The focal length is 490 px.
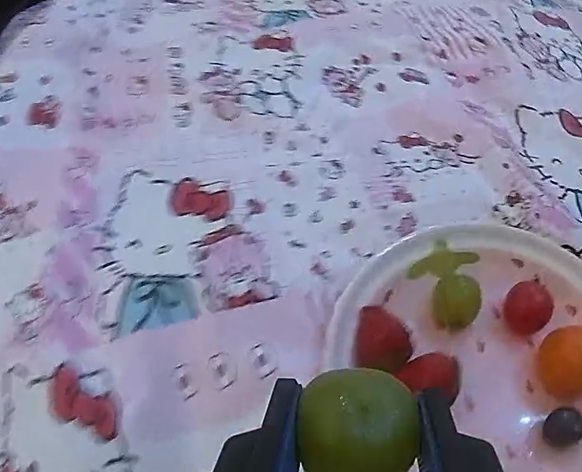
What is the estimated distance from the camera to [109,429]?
231 mm

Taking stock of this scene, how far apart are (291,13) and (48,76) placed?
263mm

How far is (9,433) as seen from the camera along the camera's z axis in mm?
223

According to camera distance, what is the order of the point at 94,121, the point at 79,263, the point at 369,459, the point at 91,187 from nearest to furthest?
the point at 369,459, the point at 79,263, the point at 91,187, the point at 94,121

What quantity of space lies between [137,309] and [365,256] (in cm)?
14.1

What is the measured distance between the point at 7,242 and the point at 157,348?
0.133 m

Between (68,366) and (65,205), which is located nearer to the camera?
(68,366)

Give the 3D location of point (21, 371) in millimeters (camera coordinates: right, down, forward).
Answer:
(-157, 73, 239)

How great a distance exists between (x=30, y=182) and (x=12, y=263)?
0.069 m

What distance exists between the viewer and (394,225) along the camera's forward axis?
1.017ft

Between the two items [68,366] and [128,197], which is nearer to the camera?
[68,366]

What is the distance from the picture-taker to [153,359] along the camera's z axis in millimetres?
256

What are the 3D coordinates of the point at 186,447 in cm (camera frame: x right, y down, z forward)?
(-5.8, 11.0, 23.7)

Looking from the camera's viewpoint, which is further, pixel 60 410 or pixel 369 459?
pixel 60 410

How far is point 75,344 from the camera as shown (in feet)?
0.834

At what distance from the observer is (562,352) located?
238 mm

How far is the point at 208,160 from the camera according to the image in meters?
0.353

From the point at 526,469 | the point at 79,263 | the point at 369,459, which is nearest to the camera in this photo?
the point at 369,459

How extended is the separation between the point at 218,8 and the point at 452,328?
1.445 ft

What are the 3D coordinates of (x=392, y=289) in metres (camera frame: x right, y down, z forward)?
(0.061, 0.032, 0.287)

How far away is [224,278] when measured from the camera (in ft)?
0.923

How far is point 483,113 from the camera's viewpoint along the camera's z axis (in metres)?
0.381

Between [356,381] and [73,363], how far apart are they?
0.199 metres
